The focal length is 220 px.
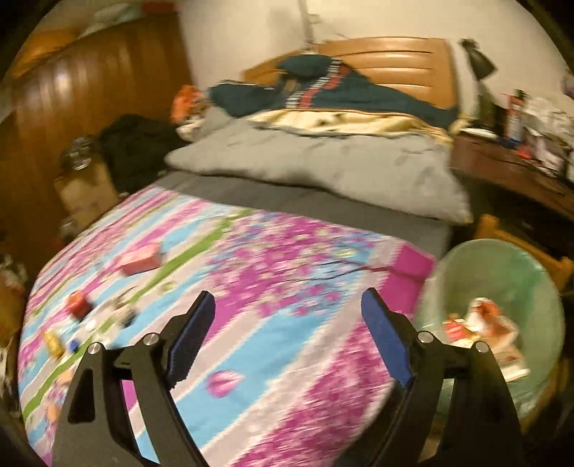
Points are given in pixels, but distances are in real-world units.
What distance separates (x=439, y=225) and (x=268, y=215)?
39.5 cm

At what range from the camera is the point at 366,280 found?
311mm

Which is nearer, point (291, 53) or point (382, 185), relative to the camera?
point (382, 185)

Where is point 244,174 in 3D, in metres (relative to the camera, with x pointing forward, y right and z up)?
(0.743, -0.158, 0.218)

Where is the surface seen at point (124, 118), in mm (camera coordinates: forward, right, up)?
(1295, -1440, 1032)

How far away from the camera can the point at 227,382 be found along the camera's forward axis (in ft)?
0.721

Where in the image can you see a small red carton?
[80,304]

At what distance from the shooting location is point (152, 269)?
1.467 ft

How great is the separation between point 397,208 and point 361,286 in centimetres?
22.8

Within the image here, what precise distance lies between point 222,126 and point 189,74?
1.335 m

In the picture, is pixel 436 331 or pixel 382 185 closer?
pixel 436 331

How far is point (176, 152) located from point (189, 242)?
998mm

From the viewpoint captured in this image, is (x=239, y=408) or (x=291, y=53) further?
(x=291, y=53)

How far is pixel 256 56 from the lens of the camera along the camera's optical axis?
1.243 m

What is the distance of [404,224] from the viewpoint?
0.406m

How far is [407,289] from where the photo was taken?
0.898 feet

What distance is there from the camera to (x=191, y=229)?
56.0 cm

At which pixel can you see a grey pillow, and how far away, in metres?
[323,168], 0.535 metres

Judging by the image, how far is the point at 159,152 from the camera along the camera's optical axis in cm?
141.7

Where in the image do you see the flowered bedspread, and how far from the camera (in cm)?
(250,272), 38.1 cm

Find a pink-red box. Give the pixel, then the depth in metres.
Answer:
[142,259], 0.438 metres
